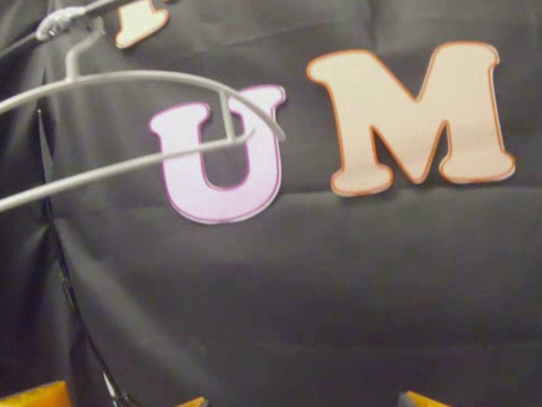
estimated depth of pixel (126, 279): 81.3 cm.
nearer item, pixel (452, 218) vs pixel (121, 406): Pixel (452, 218).
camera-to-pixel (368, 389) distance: 66.8 cm.
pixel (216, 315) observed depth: 75.0 cm.
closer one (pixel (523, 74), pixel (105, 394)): Pixel (523, 74).
